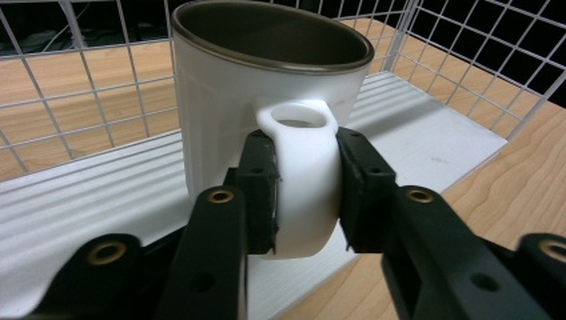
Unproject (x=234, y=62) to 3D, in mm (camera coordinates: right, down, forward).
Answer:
(-15, -31, 90)

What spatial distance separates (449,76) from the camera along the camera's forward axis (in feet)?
1.371

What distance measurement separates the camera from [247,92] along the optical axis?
0.096 meters

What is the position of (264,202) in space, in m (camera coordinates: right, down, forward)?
(-0.005, 0.011, 0.076)

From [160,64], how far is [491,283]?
35.1 cm

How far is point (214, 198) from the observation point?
0.238 feet

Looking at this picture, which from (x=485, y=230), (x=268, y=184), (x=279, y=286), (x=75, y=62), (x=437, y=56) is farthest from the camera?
(x=437, y=56)

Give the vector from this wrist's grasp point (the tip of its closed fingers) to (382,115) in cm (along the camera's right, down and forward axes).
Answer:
(8.7, -4.6, 17.2)

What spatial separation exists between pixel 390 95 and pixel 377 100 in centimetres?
2.6

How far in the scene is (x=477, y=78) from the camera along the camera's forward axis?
1.403 feet

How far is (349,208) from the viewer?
84mm

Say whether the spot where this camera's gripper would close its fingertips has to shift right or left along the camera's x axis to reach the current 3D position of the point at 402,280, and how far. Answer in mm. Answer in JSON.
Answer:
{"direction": "right", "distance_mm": 19}

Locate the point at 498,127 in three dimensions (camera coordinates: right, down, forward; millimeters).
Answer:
(245, -37, 326)

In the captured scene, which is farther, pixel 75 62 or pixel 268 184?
pixel 75 62

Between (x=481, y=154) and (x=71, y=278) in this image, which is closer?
(x=71, y=278)

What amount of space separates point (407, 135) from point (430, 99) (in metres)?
0.093

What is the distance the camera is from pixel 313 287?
0.509ft

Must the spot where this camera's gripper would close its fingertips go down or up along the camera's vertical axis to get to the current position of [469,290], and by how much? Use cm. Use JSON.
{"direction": "down", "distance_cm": 1.9}

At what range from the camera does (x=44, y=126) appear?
8.99 inches

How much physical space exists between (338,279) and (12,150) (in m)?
0.213

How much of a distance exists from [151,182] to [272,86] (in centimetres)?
13.3

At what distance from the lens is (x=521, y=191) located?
255mm

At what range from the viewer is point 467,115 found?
31.2cm

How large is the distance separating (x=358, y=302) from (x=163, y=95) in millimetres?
245

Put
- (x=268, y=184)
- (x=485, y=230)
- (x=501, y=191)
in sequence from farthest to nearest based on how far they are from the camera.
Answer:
(x=501, y=191) > (x=485, y=230) > (x=268, y=184)

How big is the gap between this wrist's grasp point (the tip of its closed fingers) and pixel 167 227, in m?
0.102
